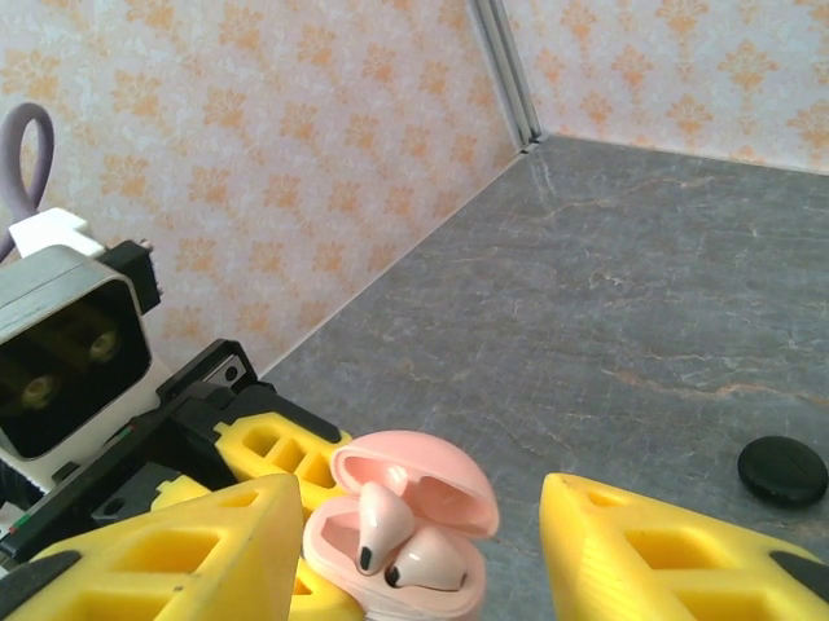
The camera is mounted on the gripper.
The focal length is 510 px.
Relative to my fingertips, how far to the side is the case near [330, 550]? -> Should be 2.3 centimeters to the left.
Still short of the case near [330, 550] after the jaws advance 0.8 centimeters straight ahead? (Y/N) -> Y
